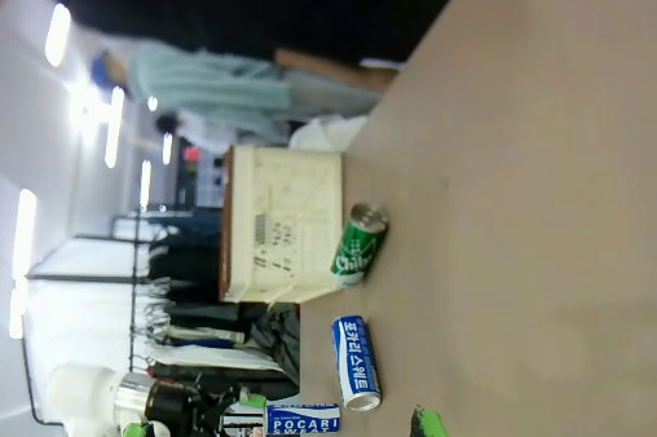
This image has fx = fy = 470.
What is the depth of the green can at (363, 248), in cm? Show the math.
Real size ≈ 5.3 cm
Opposite edges: (341, 240), (377, 253)
Apparent size = √((377 - 341)² + (253 - 240)²) = 38 px
Distance from the camera = focal length · real size / apparent size = 470 · 5.3 / 38 = 65.6 cm
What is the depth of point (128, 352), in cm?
240.3
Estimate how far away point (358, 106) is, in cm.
185.7
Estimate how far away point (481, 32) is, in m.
0.369
